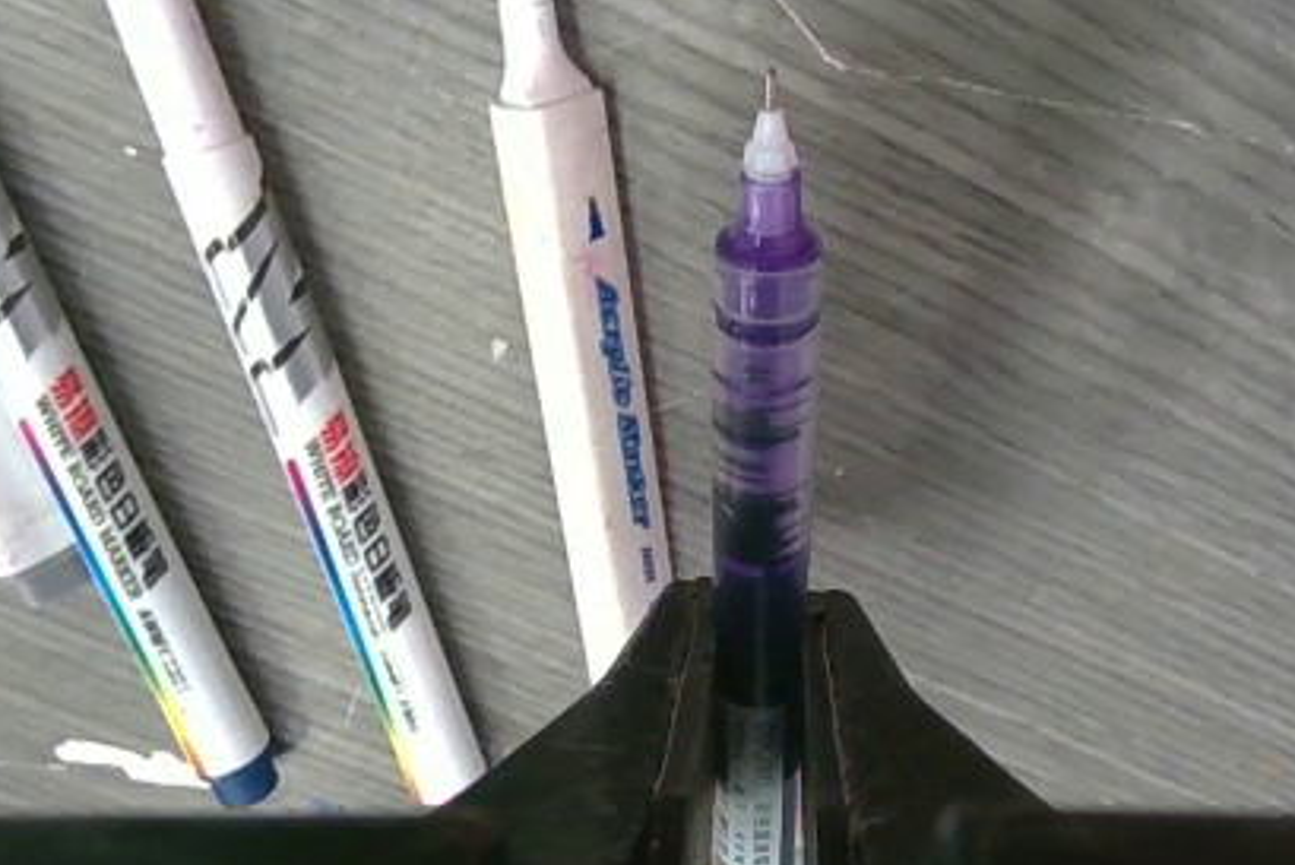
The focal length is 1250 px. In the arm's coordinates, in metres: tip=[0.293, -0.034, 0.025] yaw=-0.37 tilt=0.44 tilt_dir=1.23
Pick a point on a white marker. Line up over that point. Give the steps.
White marker: at (552, 134)
Going straight down, the gripper lands at: (762, 545)
Offset right in the image ≈ -0.022 m
Offset up in the image ≈ 0.055 m
Image right, in the arm's axes = (cos(yaw), sin(yaw)) = (cos(-0.37), sin(-0.37)) = (0.932, -0.362)
Image up, in the arm's axes = (-sin(yaw), cos(yaw)) = (0.362, 0.932)
Move = offset right * image right + offset up * image up = -0.022 * (0.932, -0.362) + 0.055 * (0.362, 0.932) = (-0.001, 0.059) m
Target = tip + move = (0.293, -0.034) + (-0.001, 0.059) = (0.292, 0.025) m
Length of the move = sqrt((-0.001)^2 + 0.059^2) = 0.059 m
Lined up before the move (within 0.02 m)? 0.059 >= 0.02, so no
